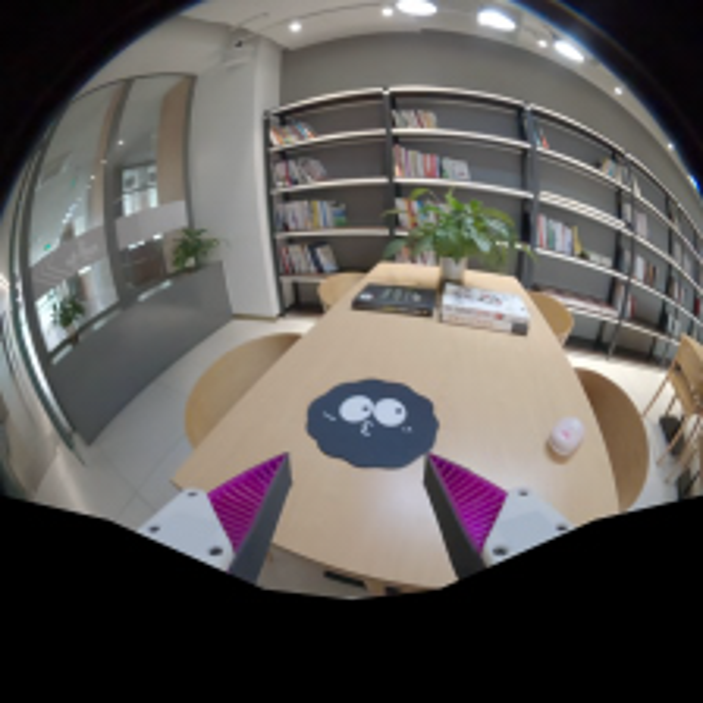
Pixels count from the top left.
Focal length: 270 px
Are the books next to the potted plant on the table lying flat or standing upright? Lying flat
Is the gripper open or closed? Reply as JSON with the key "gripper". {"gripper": "open"}
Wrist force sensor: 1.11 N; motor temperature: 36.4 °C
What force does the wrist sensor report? The wrist force sensor reports 1.11 N.
More than 1000 millimeters between the camera and pixel (343, 133)? True or false? true
Need the closer of the long pale wooden table located at (440, 393) and pixel (371, 365) to the camera. long pale wooden table located at (440, 393)
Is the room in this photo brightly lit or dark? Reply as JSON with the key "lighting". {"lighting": "bright"}
